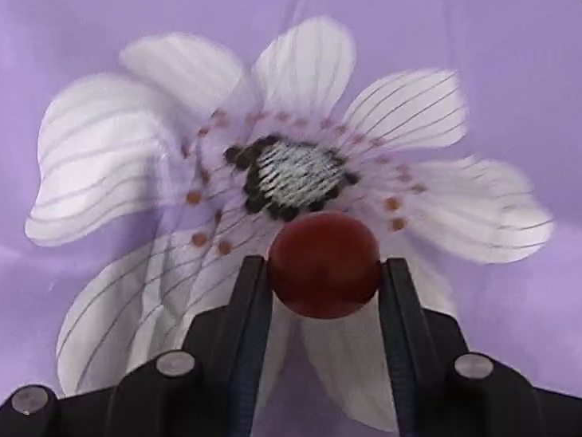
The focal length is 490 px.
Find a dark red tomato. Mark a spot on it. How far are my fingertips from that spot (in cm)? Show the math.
Where the fingertips would meet: at (330, 277), depth ~ 13.1 cm
Dark red tomato: at (324, 275), depth ~ 11.3 cm
Forward = object depth - fingertip depth = 11.3 - 13.1 = -1.8 cm
Right of the fingertips ~ -0.1 cm
Down from the fingertips ~ -0.5 cm
Total distance = sqrt(forward**2 + right**2 + down**2) = sqrt((-1.8)**2 + (-0.1)**2 + (-0.5)**2) = 1.9 cm
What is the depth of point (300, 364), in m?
0.172
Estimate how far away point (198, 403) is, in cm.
7.2
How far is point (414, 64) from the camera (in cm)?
28.6
